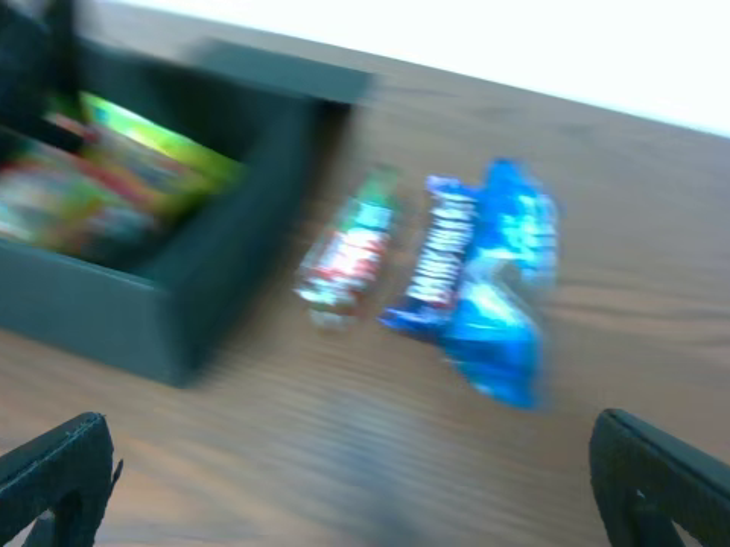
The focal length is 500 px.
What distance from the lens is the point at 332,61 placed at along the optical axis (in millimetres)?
552

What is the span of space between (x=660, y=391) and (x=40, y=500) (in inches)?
12.28

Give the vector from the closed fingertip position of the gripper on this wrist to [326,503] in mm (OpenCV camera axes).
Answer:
(-13, 69, 125)

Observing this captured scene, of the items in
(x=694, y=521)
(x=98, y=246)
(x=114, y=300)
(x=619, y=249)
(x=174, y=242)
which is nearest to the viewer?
(x=694, y=521)

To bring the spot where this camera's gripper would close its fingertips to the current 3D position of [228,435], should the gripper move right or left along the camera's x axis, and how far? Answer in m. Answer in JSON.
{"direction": "left", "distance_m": 0.061}

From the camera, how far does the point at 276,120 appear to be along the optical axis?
1.088ft

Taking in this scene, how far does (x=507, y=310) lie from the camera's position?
25.8 cm

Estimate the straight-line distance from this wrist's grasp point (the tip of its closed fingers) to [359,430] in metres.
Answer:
0.158

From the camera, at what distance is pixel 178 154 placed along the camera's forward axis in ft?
1.120

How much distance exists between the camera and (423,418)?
25.7 cm

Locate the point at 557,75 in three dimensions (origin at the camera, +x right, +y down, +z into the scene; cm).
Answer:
(21.3, -22.1, 55.4)

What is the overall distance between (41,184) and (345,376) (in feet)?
0.742

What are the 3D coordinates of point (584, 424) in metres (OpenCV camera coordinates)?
(0.117, 0.081, 0.268)

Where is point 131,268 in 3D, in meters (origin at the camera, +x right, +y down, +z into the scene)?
(-0.139, -0.003, 0.286)

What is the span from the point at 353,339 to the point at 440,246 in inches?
3.26

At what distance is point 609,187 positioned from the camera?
0.439 meters

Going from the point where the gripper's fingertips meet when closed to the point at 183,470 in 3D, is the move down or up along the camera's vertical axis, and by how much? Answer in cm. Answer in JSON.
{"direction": "down", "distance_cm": 5.5}

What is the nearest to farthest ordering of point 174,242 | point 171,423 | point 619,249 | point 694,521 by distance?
point 694,521, point 171,423, point 174,242, point 619,249

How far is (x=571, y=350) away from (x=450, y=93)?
1.089ft

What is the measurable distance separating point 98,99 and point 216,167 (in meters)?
0.102

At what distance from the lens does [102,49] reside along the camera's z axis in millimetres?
328

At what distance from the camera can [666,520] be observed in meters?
0.077

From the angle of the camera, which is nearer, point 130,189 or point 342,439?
point 342,439

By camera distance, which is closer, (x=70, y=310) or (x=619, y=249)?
(x=70, y=310)

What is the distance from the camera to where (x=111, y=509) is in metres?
0.204

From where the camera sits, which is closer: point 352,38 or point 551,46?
point 551,46

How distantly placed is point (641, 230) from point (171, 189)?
1.176ft
